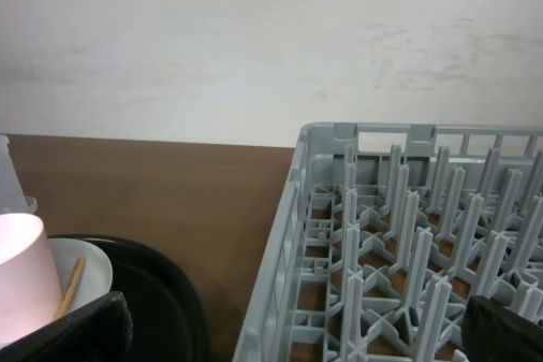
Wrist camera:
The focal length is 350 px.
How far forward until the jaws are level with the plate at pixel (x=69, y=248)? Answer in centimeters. 23.0 cm more.
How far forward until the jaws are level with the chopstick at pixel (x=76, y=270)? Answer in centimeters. 19.9 cm more.
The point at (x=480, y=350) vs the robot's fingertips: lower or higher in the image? The point at (x=480, y=350) is lower in the image.
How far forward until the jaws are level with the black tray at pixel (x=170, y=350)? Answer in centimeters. 12.5 cm more.
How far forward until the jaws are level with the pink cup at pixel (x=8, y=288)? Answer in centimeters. 13.0 cm more.
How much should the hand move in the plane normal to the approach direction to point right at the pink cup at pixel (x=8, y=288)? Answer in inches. The gripper should go 8.5 in left and 4.3 in down.
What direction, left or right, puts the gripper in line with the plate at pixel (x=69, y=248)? Left, as far as I can tell.
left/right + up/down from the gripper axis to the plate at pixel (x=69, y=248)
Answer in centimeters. The sideways and vertical offset from the gripper's axis to the plate at pixel (x=69, y=248) is 23.9 cm left and 14.3 cm down.
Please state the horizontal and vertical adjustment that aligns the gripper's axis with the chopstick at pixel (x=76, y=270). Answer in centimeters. It's 21.4 cm left and 14.6 cm down.
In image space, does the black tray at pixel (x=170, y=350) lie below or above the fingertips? The black tray at pixel (x=170, y=350) appears below the fingertips in the image.
